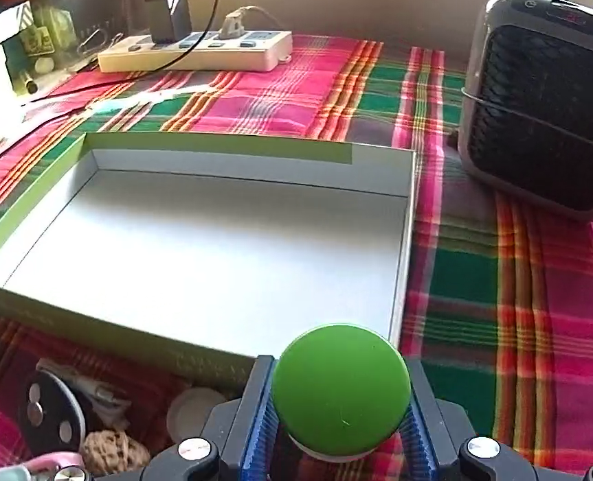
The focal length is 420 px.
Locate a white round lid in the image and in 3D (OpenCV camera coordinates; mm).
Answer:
[196, 409], at (-40, 65, 151)

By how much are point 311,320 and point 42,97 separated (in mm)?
491

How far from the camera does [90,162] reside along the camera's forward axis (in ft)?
0.969

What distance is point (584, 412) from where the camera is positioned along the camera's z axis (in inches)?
5.82

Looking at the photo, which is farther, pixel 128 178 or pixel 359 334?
pixel 128 178

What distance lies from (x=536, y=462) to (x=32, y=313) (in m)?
0.246

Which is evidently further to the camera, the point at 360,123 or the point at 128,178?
the point at 360,123

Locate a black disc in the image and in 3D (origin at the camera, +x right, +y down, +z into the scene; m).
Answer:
(51, 409), at (-0.107, 0.071, 0.150)

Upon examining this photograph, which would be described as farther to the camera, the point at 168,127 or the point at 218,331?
the point at 168,127

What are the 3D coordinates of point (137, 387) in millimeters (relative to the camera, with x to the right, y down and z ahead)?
(-75, 67, 178)

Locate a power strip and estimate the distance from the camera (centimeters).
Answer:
(199,51), 43.6 centimeters

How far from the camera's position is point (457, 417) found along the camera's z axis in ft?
0.269

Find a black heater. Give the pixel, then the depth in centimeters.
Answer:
(556, 104), 19.5 centimeters

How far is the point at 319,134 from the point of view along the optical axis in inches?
12.71

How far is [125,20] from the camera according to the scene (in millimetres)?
620

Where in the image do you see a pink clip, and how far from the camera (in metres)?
(24, 478), 0.114 metres

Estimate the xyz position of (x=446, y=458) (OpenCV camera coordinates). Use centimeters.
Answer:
(2.8, 4.1, 6.9)

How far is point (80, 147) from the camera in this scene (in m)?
0.283

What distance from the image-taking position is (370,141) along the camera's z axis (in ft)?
1.005

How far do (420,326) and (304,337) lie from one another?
0.108 m

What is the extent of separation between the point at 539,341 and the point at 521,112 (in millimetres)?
130

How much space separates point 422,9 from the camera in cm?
49.7
